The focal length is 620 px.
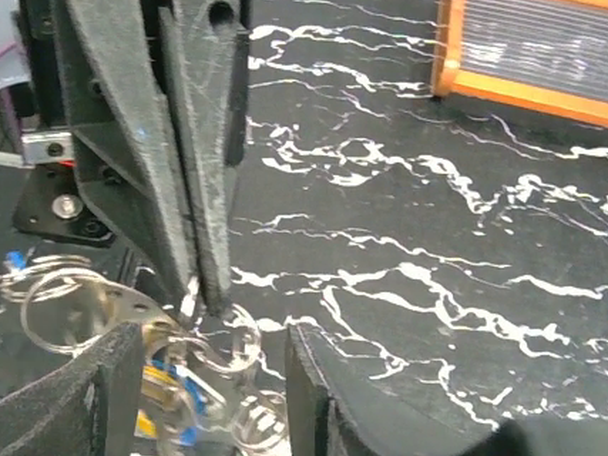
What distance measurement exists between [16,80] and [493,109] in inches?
15.62

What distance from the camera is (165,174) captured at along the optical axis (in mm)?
156

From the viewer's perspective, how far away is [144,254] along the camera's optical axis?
17.8 cm

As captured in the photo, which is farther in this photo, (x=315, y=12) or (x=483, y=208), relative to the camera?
(x=315, y=12)

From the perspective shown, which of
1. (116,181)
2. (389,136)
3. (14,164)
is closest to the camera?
(116,181)

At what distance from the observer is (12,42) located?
511 mm

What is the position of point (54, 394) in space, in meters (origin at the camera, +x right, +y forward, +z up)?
(-0.039, 0.092, -0.026)

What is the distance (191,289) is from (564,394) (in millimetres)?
315

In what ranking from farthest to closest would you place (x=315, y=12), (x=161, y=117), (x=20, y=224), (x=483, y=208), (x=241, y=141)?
(x=315, y=12) → (x=483, y=208) → (x=20, y=224) → (x=241, y=141) → (x=161, y=117)

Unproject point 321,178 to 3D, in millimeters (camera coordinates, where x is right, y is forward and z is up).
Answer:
(11, 468, 36)

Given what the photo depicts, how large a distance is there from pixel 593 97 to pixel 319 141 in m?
0.250

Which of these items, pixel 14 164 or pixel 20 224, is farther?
pixel 14 164

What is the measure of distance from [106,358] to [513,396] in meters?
0.329

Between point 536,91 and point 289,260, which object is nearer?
point 289,260

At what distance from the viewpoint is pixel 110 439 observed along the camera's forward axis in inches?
4.21

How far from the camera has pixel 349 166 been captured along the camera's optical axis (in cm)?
48.1

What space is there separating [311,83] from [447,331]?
0.799 feet

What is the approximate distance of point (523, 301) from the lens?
0.429 meters

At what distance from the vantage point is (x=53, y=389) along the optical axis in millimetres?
94

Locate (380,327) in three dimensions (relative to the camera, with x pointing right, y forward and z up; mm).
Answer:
(48, 399, -64)

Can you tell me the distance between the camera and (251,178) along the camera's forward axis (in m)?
0.458

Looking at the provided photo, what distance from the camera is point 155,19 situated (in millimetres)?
169

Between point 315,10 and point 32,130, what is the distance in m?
0.441
